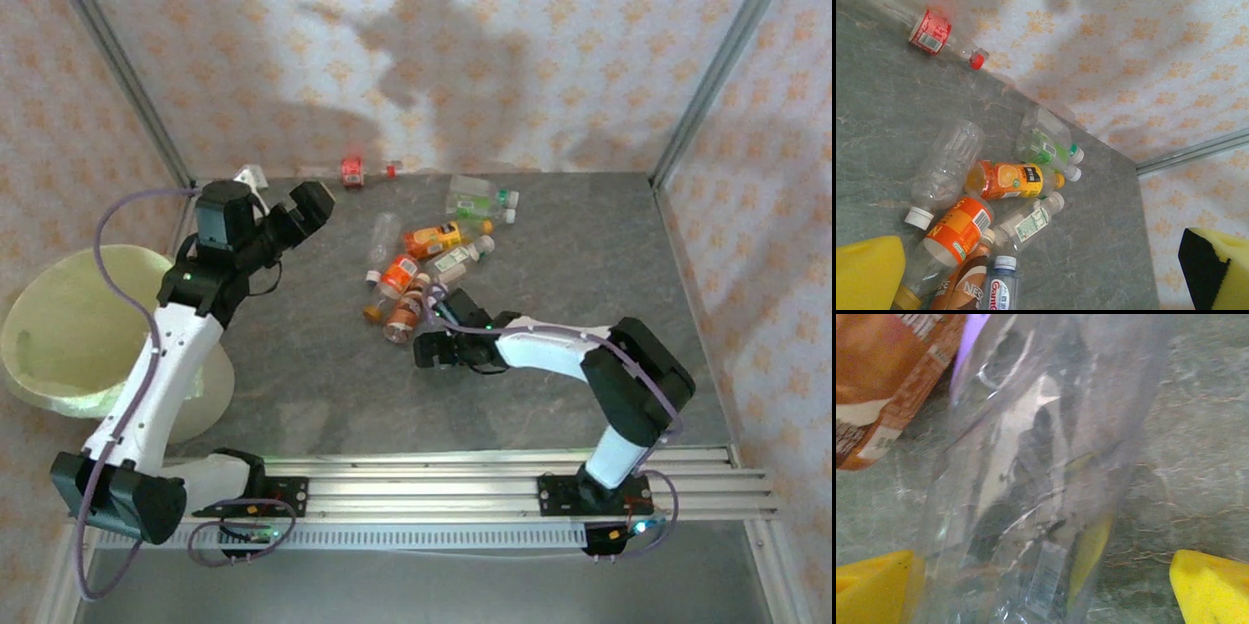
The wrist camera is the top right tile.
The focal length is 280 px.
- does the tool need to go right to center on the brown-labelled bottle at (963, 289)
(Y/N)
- N.
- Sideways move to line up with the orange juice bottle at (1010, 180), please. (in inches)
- Left by 1.9 inches.
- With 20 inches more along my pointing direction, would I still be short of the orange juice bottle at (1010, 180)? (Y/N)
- N.
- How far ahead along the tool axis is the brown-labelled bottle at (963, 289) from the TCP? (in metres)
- 0.158 metres.
